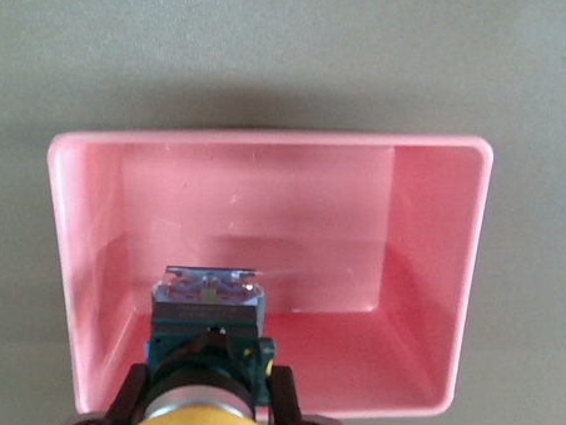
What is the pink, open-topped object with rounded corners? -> It's a pink plastic bin.
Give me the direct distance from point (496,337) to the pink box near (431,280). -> approx 9.7 cm
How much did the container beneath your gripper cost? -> I can't tell from the photo.
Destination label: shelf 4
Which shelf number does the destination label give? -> Shelf 4.
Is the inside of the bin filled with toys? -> No, the bin looks empty.
